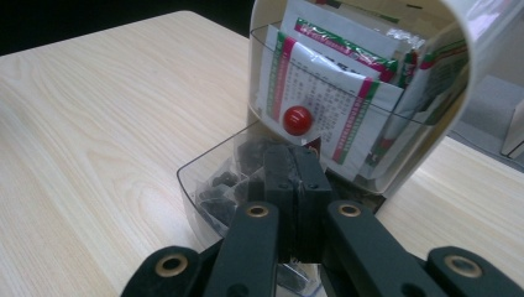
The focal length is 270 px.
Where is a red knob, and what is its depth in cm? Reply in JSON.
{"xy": [297, 119], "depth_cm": 15.1}
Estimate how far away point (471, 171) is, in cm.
33.4
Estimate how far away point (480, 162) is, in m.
0.346
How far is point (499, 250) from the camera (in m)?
0.262
